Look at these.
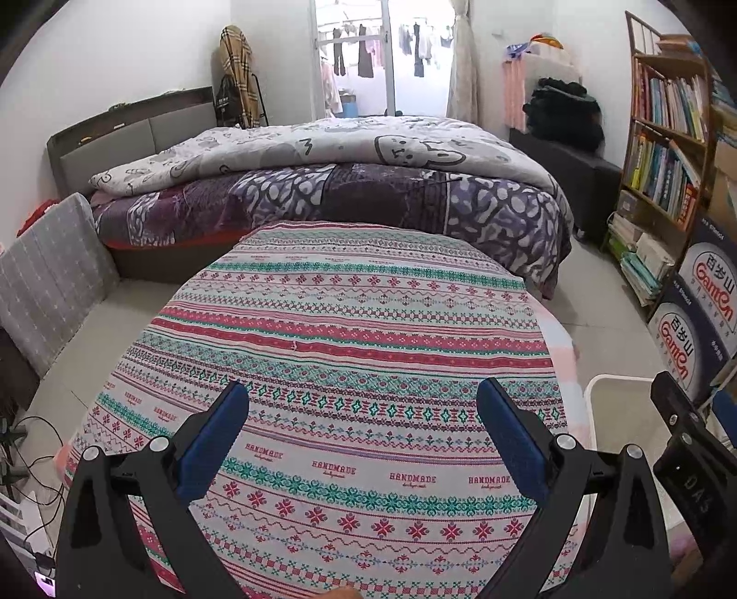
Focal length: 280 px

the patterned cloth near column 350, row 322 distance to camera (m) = 0.36
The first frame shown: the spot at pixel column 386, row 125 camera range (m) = 1.09
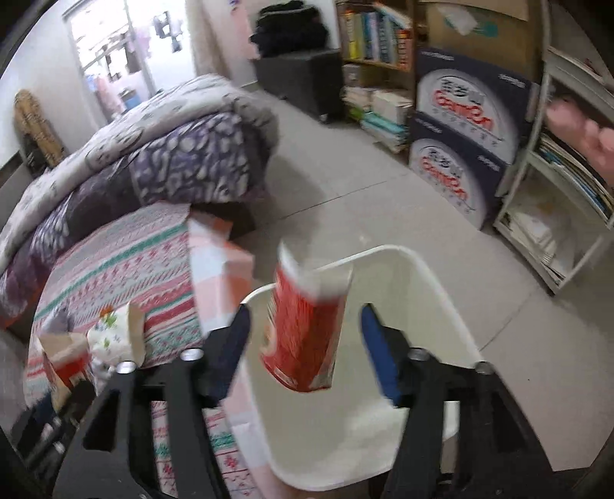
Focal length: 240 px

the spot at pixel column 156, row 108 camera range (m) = 0.50
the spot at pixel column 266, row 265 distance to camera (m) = 0.62
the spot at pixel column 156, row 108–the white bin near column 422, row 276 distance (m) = 0.78
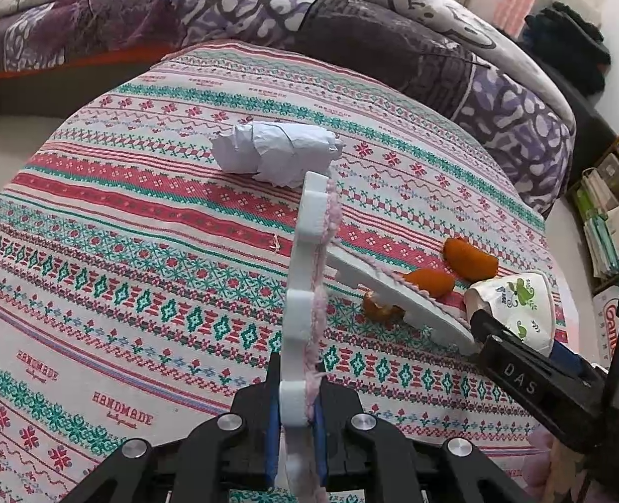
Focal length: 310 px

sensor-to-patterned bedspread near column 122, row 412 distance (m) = 0.14
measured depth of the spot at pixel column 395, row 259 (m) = 0.23
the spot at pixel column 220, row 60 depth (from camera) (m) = 0.34
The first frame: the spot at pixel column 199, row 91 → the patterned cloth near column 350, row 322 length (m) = 2.50
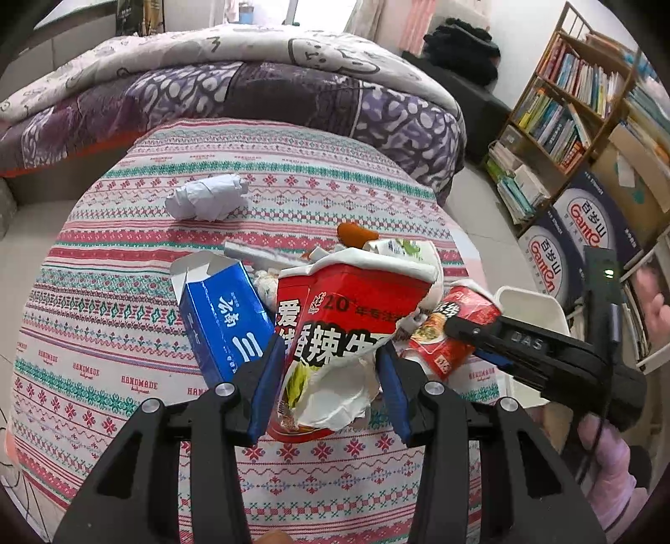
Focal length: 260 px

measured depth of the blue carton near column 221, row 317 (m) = 0.19
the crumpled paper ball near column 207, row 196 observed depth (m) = 0.24
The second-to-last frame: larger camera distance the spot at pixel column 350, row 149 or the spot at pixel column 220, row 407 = spot at pixel column 350, row 149
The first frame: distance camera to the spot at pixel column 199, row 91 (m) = 1.52
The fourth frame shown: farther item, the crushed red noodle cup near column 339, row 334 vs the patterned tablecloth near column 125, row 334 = patterned tablecloth
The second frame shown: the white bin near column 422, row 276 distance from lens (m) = 0.25
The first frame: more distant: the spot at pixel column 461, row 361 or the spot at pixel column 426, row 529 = spot at pixel column 461, row 361
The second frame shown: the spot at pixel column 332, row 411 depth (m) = 0.34
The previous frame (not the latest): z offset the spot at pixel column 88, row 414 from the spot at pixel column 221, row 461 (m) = 0.07
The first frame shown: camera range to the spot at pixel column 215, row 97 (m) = 1.71
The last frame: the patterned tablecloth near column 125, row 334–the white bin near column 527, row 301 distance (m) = 0.56
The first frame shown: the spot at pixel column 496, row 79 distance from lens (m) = 1.60
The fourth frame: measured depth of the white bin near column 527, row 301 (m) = 0.35
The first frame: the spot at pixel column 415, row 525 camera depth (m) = 0.18
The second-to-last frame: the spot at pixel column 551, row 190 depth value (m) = 0.41
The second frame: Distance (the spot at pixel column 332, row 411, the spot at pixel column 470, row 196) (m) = 0.66
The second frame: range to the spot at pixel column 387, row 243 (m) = 0.61
